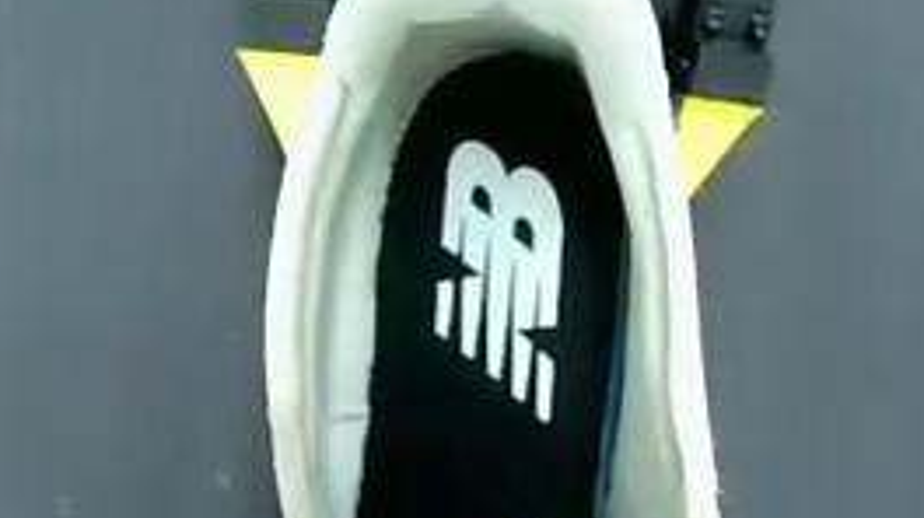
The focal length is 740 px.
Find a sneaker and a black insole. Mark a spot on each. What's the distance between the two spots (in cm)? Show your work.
Sneaker: pixel (481, 344), depth ≈ 16.7 cm
Black insole: pixel (505, 222), depth ≈ 16.5 cm
Offset across the image ≈ 2.8 cm
Depth offset = 16.7 - 16.5 = 0.2 cm
Distance = sqrt(offset across the image^2 + depth offset^2) = sqrt(2.8^2 + 0.2^2) = 2.8 cm
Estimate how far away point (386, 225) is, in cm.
16.8
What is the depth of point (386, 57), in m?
0.12
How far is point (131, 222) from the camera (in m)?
0.19
